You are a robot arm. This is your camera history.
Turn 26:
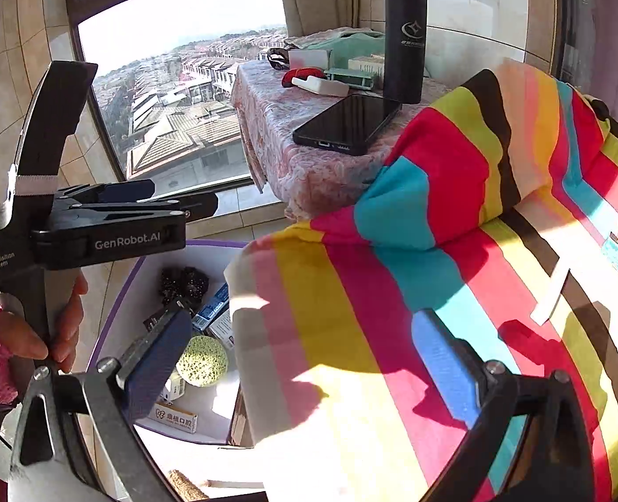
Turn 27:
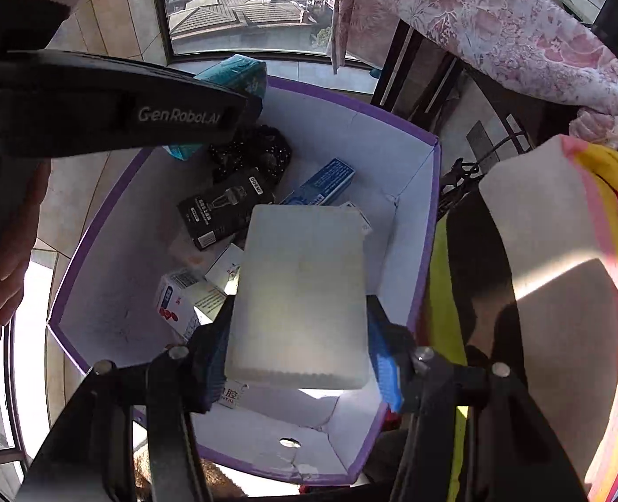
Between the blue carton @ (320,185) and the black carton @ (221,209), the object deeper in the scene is the blue carton.
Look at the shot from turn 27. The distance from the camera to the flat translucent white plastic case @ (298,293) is 11 cm.
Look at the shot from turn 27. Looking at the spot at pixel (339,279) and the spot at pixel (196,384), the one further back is the spot at pixel (339,279).
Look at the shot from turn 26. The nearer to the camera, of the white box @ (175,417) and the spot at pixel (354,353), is the spot at pixel (354,353).
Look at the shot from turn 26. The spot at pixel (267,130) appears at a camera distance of 31 cm.
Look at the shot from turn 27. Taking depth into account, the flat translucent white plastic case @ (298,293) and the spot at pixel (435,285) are 9 cm apart.
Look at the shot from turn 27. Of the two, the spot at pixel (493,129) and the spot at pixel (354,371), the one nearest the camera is the spot at pixel (354,371).
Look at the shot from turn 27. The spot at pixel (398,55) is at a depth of 53 cm.
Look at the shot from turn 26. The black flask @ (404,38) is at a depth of 26 cm.
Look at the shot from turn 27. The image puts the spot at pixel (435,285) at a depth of 15 cm.
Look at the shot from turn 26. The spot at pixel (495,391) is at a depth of 6 cm.
